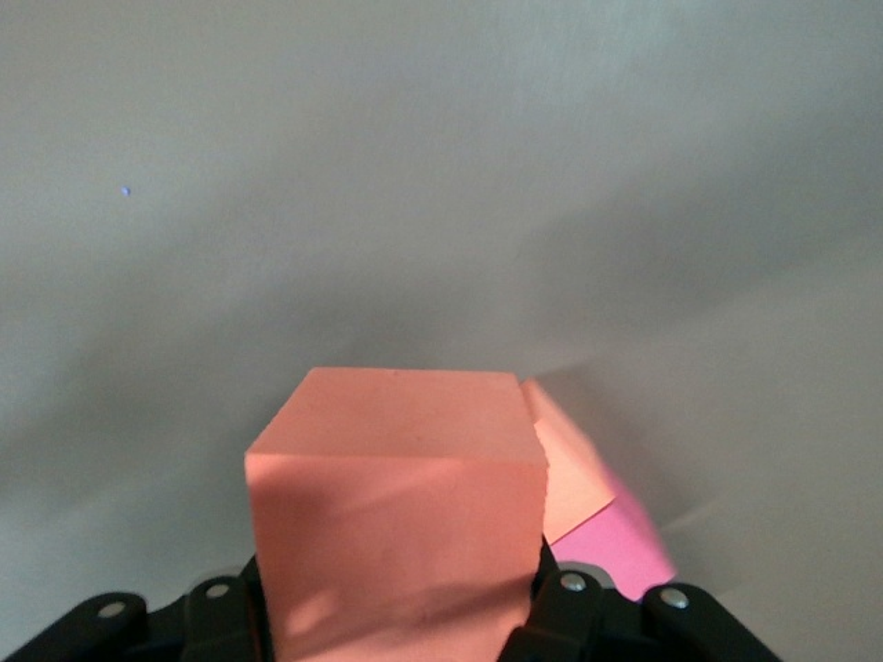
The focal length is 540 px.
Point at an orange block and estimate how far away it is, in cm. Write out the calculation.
Pixel: (396, 482)
Edge pixels: (253, 515), (542, 515)
Apparent size = 542 - 253 = 289 px
True size: about 5.9 cm
Distance from the camera = focal length * true size / apparent size = 540 * 5.9 / 289 = 11.0 cm
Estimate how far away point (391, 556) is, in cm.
11.0
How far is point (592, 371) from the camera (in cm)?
32.2
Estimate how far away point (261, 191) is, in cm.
30.1
